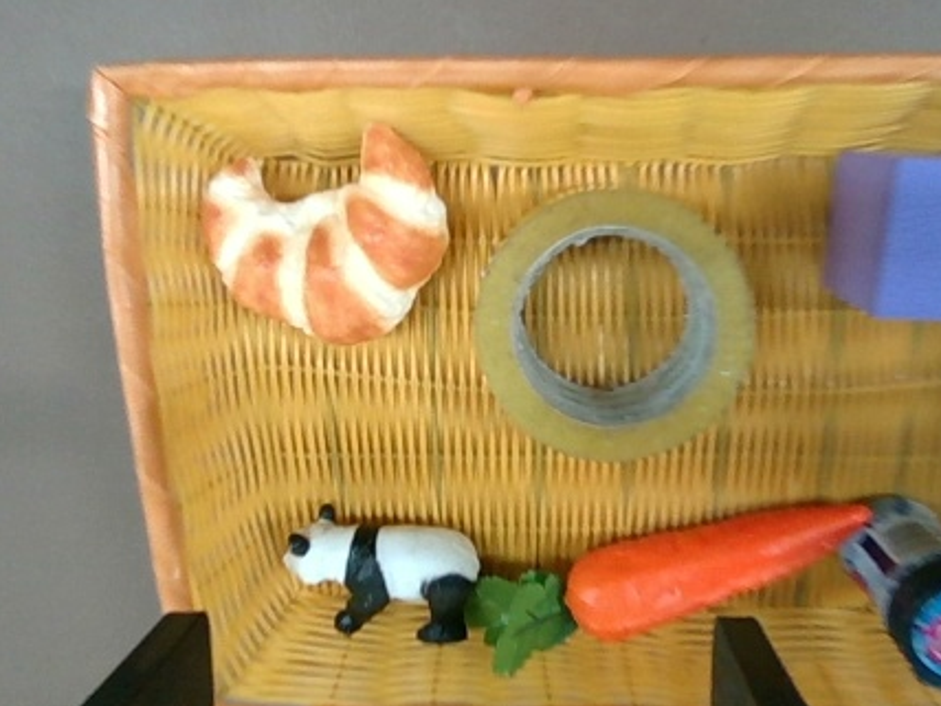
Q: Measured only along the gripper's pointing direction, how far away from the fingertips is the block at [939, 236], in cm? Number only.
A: 16.1
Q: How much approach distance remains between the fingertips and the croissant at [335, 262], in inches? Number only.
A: 7.1
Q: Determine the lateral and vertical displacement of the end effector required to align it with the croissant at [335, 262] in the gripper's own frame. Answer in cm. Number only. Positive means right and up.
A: -6.1, 7.9
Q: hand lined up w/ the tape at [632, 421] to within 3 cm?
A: no
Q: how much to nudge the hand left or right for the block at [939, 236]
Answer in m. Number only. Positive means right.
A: 0.169
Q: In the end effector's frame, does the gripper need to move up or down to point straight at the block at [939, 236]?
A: up
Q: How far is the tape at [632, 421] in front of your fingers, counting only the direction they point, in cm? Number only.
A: 19.1
